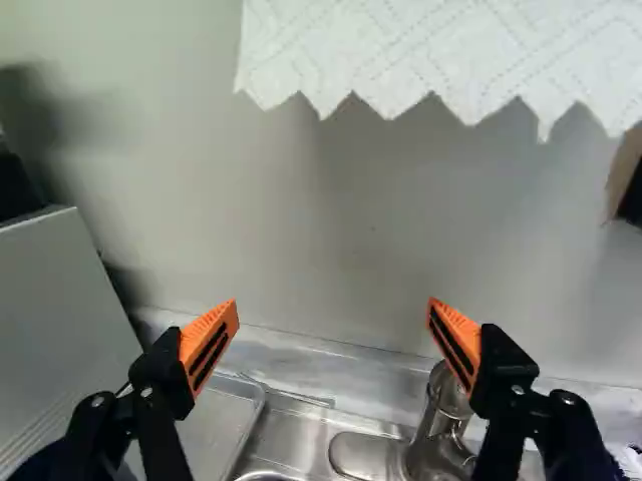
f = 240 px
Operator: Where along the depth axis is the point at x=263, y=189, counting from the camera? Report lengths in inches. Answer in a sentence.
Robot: Seen from the camera, the point at x=263, y=189 lies at a depth of 12.3 inches.
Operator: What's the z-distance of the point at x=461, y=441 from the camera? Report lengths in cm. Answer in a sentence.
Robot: The estimated depth of the point at x=461, y=441 from the camera is 24.0 centimeters.
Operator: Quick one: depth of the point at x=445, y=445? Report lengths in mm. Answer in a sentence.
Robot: Looking through the camera, the point at x=445, y=445 is about 239 millimeters away.
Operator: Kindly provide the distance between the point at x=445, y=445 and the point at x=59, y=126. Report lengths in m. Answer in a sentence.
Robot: As the crow flies, the point at x=445, y=445 to the point at x=59, y=126 is 0.651 meters.
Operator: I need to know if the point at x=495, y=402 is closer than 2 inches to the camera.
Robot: no
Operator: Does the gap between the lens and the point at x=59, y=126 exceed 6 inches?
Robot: yes
